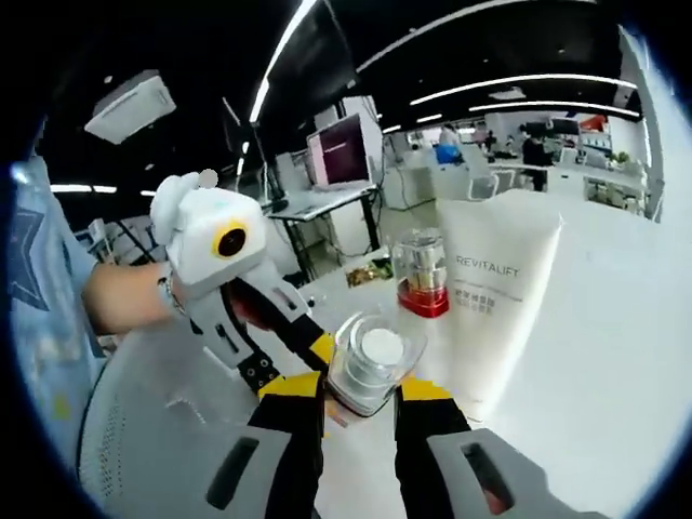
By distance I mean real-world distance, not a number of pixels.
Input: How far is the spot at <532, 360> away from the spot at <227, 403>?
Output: 14.6 inches
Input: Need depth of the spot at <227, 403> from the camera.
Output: 8.7 inches
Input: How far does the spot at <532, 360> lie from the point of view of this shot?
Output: 7.3 inches
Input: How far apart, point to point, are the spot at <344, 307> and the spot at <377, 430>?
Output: 8.7 inches
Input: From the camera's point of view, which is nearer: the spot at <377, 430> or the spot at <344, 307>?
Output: The spot at <377, 430>
